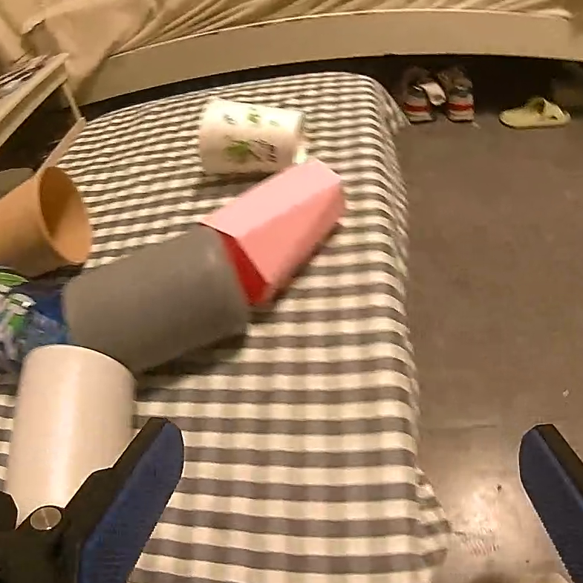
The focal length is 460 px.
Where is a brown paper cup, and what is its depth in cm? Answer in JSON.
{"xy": [38, 230], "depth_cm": 28.2}
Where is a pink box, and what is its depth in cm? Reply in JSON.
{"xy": [272, 226], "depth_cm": 26.9}
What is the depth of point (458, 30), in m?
1.09
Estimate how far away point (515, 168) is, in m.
1.18
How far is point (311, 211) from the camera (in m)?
0.29
